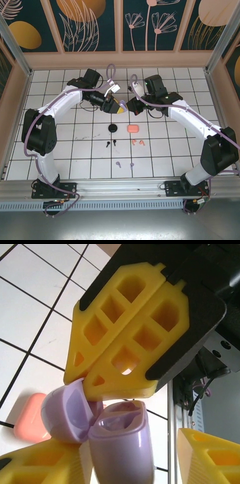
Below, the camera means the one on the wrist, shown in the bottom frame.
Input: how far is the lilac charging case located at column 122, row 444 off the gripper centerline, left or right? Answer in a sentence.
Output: It's 0.005 m left.
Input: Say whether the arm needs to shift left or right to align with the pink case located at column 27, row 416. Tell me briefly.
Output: Left, as far as I can tell.
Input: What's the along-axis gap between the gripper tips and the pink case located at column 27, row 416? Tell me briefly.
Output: About 0.110 m, forward only.
